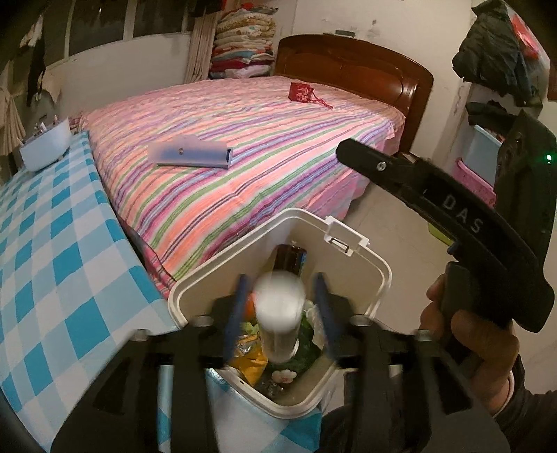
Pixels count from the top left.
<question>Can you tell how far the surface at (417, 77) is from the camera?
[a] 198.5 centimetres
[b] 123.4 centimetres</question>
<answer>b</answer>
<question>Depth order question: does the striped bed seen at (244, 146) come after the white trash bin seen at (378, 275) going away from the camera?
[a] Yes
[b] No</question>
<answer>a</answer>
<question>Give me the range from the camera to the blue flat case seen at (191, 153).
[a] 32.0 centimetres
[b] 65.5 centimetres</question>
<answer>a</answer>
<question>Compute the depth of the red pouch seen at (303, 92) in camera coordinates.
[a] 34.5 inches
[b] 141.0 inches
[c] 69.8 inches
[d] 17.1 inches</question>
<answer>a</answer>
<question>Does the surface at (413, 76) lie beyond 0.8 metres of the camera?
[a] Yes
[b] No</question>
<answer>a</answer>
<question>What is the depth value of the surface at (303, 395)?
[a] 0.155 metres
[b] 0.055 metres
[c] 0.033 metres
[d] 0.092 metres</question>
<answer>a</answer>
